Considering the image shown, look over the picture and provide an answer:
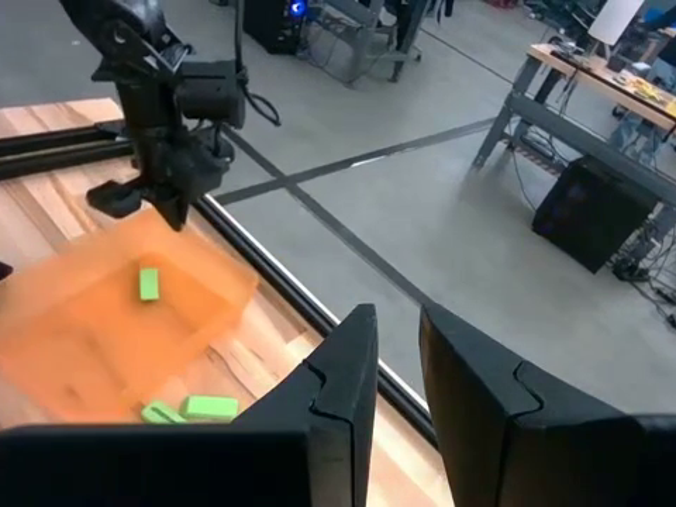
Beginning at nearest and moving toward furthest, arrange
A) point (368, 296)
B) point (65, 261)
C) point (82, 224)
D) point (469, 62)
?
point (65, 261)
point (82, 224)
point (368, 296)
point (469, 62)

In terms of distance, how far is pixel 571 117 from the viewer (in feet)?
10.03

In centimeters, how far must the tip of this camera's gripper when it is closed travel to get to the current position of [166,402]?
47.6

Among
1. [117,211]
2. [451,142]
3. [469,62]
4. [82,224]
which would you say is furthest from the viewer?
[469,62]

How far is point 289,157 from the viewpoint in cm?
255.9

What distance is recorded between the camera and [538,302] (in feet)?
7.34

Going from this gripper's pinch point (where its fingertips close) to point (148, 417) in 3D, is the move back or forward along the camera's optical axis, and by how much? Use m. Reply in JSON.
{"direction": "forward", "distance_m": 0.386}

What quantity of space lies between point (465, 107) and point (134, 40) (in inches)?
144.97

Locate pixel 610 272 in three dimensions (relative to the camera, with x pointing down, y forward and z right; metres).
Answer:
(0.109, 2.583, 1.578)

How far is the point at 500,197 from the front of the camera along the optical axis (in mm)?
2880

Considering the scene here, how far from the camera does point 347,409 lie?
0.06 metres

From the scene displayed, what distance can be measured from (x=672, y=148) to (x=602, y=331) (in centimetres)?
123.6

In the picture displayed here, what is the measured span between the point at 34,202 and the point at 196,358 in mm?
340

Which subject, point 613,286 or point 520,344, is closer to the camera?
point 520,344

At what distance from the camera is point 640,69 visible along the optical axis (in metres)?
2.74

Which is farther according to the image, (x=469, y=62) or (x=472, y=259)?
(x=469, y=62)

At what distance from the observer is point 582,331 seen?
2160mm

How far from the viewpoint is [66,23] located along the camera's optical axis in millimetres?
2980

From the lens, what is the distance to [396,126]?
3196 millimetres

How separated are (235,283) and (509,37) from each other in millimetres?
6040

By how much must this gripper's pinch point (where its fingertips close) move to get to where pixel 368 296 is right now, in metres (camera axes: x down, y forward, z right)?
(0.163, 1.856, 0.115)

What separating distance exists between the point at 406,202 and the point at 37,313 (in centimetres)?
216.9

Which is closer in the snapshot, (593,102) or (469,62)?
(593,102)

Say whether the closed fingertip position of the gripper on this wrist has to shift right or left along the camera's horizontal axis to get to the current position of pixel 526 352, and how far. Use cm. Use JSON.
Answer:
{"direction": "right", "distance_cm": 80.5}

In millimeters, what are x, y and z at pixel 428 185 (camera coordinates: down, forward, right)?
(-410, 2753, 548)

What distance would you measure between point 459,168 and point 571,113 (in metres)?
0.91

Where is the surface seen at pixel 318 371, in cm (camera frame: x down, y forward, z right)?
(1.9, 7.4, -0.3)
